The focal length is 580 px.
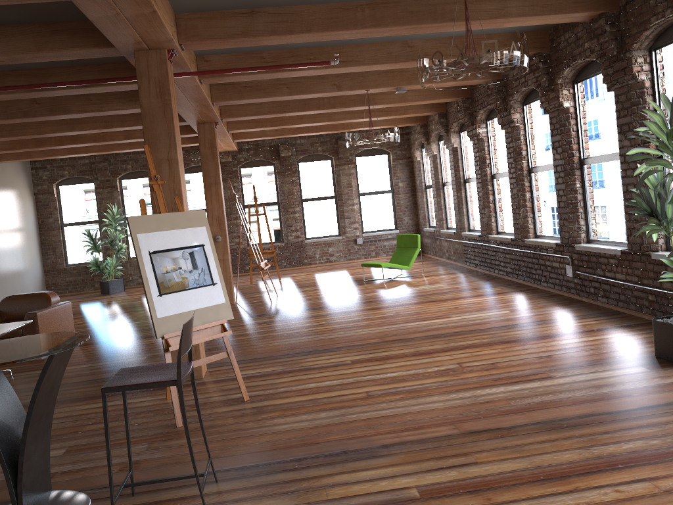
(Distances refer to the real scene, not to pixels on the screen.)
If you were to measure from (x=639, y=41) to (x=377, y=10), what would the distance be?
2.55 m

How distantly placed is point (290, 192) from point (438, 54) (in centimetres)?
1085

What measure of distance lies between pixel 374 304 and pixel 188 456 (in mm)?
5026

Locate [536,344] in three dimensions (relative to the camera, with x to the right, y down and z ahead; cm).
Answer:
(187, 111, 544)

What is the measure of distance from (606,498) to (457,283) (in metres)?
6.99

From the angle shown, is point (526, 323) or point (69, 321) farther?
point (69, 321)

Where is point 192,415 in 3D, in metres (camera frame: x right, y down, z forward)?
(-1.10, 1.45, 4.45)

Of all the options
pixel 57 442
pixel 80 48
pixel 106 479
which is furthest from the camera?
pixel 80 48

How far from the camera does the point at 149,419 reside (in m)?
4.48

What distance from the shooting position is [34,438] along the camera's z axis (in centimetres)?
300

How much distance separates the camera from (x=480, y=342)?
18.8ft

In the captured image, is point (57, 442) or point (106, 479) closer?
point (106, 479)

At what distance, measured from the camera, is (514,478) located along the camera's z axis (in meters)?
2.98

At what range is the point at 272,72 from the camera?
22.7 feet

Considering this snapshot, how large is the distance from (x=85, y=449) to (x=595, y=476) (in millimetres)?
3218

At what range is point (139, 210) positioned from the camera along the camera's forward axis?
571 inches

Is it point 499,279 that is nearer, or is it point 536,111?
point 536,111

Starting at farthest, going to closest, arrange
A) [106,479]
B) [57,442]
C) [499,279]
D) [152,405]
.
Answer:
[499,279], [152,405], [57,442], [106,479]

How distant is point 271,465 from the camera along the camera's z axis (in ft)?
11.3

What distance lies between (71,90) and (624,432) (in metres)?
6.42

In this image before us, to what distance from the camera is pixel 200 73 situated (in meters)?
6.19

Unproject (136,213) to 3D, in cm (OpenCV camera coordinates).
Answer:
(-498, -30, 1449)

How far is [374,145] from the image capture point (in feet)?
29.6
